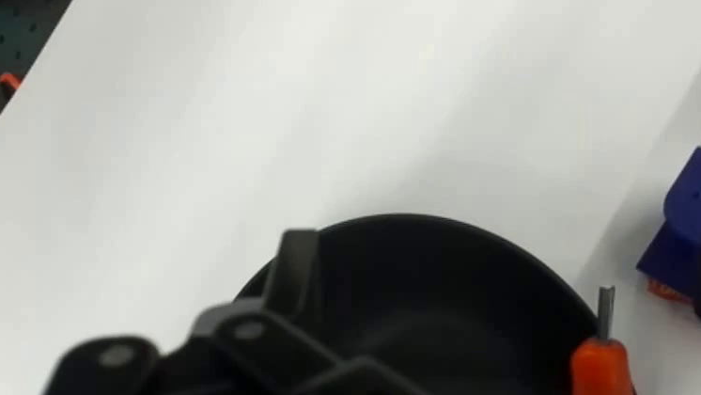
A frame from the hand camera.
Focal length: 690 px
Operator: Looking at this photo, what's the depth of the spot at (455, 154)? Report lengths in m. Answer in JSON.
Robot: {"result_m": 0.331}
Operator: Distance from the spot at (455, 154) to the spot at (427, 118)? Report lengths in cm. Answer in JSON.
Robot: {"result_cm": 2.5}
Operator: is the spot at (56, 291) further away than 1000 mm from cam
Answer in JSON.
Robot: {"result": false}
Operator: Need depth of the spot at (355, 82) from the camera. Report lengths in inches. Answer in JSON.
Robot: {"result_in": 14.4}
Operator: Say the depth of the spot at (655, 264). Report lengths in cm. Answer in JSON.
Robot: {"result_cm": 23.9}
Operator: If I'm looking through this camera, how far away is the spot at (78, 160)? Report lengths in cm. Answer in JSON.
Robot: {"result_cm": 45.4}
